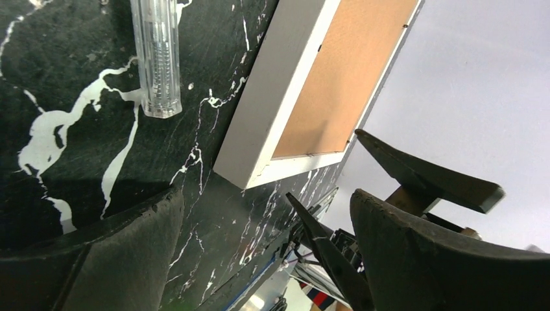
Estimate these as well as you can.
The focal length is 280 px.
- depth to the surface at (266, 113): 0.153 m
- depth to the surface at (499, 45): 0.667 m
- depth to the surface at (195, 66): 0.119 m
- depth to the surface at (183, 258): 0.194 m
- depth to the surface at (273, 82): 0.154 m
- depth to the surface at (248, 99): 0.157 m
